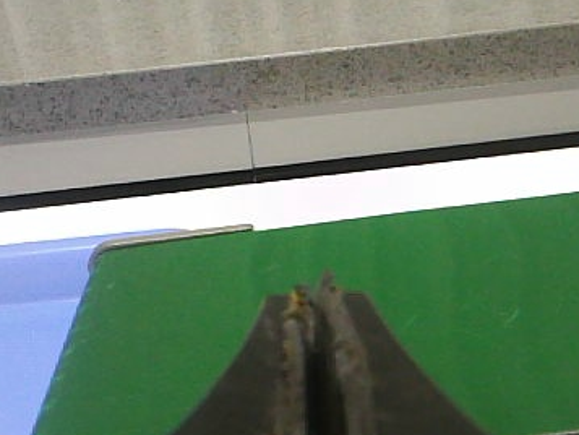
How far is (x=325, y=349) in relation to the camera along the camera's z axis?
0.109 metres

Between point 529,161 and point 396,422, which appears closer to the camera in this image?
point 396,422

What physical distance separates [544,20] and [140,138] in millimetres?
295

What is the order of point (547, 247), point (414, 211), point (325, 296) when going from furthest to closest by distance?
point (414, 211), point (547, 247), point (325, 296)

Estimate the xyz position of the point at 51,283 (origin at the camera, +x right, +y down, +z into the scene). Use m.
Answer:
(-0.138, 0.038, 0.471)

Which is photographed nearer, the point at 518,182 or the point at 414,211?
the point at 414,211

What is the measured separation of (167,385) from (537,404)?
13.1 centimetres

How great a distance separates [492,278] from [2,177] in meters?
0.391

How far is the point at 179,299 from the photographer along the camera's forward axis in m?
0.346

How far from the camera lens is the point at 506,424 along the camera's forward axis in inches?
10.30

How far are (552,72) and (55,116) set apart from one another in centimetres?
34.7

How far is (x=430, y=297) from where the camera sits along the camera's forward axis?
0.325m

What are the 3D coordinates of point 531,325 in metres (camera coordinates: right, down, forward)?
(0.091, 0.041, 0.302)

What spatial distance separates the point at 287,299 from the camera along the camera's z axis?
116mm

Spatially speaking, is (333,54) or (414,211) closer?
(414,211)

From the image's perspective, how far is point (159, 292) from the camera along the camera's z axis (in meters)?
0.351

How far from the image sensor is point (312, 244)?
37.0 centimetres

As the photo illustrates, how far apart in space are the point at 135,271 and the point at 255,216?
7.04 inches

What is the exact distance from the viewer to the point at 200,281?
35.5 cm

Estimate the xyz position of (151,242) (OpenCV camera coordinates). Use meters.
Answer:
(-0.066, 0.012, 0.387)

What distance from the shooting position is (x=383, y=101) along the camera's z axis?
0.560 m

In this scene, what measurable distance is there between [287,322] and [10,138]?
50.0cm

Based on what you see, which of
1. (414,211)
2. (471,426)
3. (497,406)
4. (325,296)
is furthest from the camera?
(414,211)
